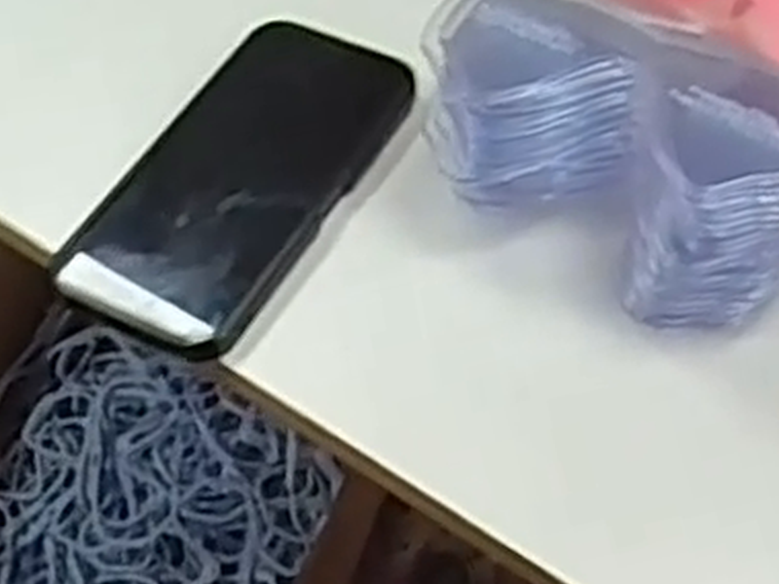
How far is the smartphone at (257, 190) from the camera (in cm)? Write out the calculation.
Edge pixels: (343, 40), (120, 327)
Actual span across the view ~ 14.4 cm
Apparent span = sqrt((343 - 120)**2 + (327 - 40)**2) = 363 px
Focal length ~ 1310 px
Depth = focal length * actual span / apparent span = 1310 * 14.4 / 363 = 52.0 cm
